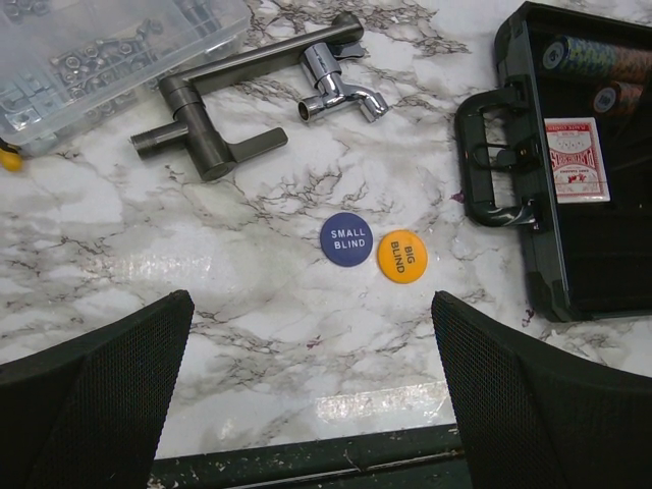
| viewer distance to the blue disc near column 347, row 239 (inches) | 13.7 |
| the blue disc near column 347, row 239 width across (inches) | 1.9 |
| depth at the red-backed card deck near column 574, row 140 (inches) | 16.3 |
